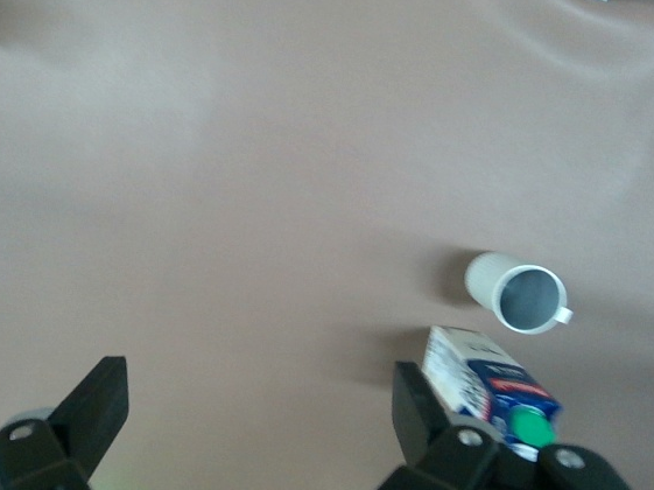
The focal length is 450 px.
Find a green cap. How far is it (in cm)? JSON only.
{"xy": [531, 426], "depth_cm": 42.8}
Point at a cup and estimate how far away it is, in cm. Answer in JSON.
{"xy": [527, 298], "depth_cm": 59.5}
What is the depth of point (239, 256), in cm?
61.7
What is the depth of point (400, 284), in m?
0.621
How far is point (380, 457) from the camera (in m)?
0.649
